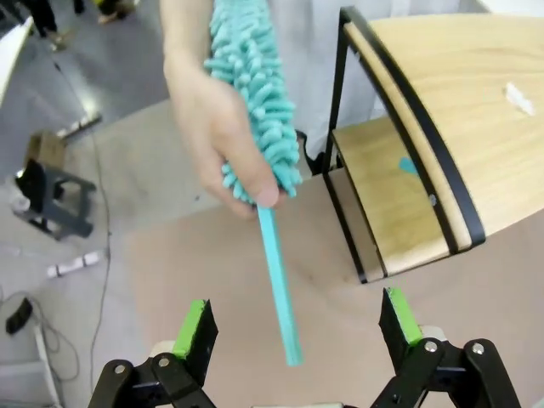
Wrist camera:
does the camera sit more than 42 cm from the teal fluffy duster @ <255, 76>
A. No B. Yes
A
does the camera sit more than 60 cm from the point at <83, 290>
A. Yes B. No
A
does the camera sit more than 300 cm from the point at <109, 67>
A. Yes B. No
B
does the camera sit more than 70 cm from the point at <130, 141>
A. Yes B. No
A
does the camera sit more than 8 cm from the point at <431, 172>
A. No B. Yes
B
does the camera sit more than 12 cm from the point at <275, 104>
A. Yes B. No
A
